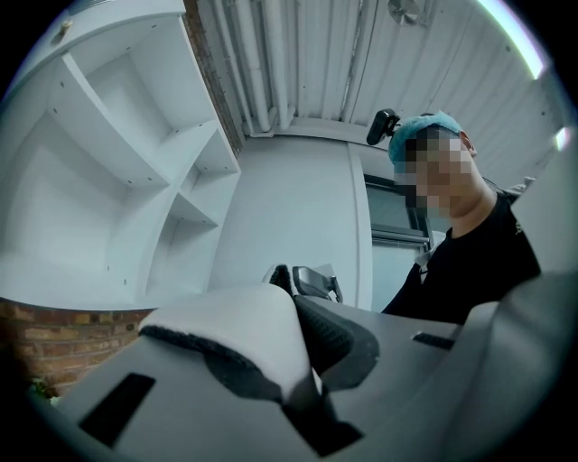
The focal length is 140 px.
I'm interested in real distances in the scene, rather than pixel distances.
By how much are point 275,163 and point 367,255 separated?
1035mm

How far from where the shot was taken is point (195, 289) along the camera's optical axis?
45.6 cm

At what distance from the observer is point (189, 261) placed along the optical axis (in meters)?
0.503

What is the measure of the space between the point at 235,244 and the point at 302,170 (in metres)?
0.795

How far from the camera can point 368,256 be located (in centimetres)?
81.5

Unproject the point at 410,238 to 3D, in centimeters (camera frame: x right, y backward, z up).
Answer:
(124.6, -113.1, -8.8)

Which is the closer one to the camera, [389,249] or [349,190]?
[349,190]

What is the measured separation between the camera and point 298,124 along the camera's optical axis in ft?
3.804

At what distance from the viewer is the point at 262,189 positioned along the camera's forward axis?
1027 millimetres

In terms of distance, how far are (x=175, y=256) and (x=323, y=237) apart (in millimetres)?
830

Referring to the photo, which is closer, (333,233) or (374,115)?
(333,233)

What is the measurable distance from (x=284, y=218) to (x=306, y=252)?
0.900 ft

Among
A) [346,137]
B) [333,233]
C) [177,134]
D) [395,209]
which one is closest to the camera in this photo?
[177,134]

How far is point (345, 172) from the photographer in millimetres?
1086

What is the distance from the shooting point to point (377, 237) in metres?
1.160

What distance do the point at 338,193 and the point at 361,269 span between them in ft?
1.905

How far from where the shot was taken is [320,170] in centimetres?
109.0

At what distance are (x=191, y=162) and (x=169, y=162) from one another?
0.262 feet

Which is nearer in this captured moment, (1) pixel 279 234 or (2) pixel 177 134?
(2) pixel 177 134

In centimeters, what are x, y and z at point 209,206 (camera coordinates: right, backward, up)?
(-38.1, -59.3, 11.5)

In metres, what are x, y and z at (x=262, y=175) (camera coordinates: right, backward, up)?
(-0.223, -1.085, 0.458)

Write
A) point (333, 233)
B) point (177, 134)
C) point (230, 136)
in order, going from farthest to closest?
point (230, 136)
point (333, 233)
point (177, 134)

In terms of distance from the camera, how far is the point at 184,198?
0.350 metres
